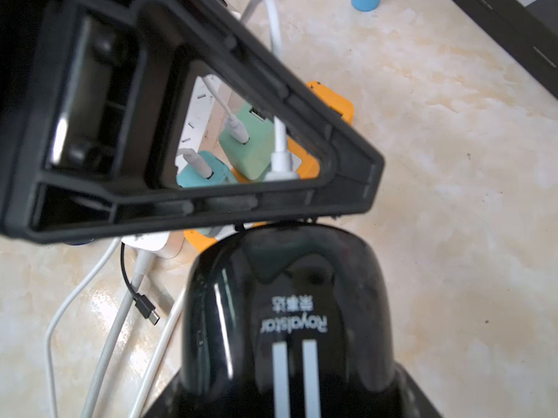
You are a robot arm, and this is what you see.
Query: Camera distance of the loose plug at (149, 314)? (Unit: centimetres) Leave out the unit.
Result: 22.7
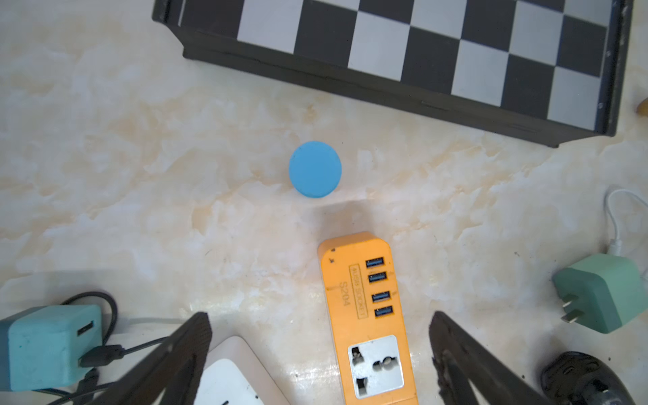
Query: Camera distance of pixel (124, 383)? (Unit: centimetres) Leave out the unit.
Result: 6.1
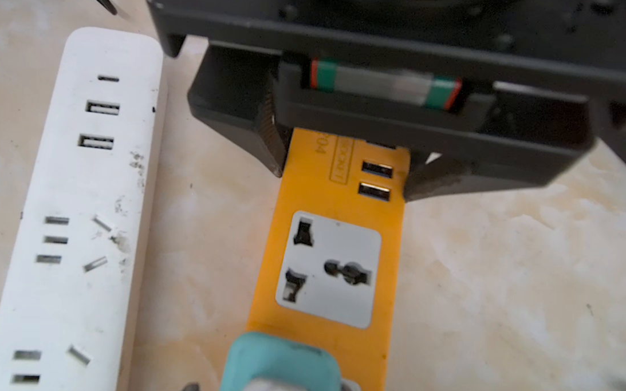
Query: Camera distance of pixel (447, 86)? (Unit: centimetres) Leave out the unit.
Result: 8.2
